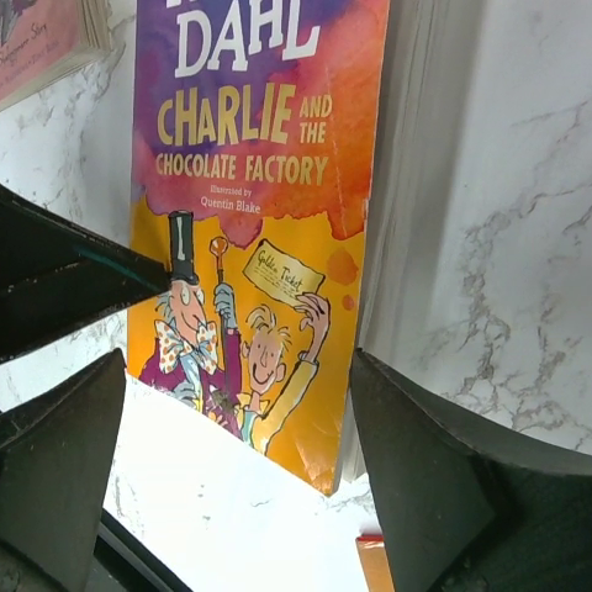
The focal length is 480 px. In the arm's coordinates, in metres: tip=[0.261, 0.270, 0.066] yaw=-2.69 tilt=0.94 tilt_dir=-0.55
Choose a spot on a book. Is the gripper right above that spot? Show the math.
Book: pixel (254, 117)
Spot straight below the gripper: (281, 349)
Gap right in the image ≈ -0.011 m
Gap up in the image ≈ 0.081 m
Image right, in the arm's axes = (cos(yaw), sin(yaw)) = (cos(-2.69), sin(-2.69)) = (-0.900, -0.436)
Image up, in the arm's axes = (-sin(yaw), cos(yaw)) = (0.436, -0.900)
Move = gap right × image right + gap up × image up = -0.011 × (-0.900, -0.436) + 0.081 × (0.436, -0.900) = (0.045, -0.068) m
New position = tip + move = (0.261, 0.270) + (0.045, -0.068) = (0.306, 0.202) m
Distance to move = √(0.045² + (-0.068)²) = 0.082 m
Lined up (within 0.02 m)? 0.082 ≥ 0.02, so no
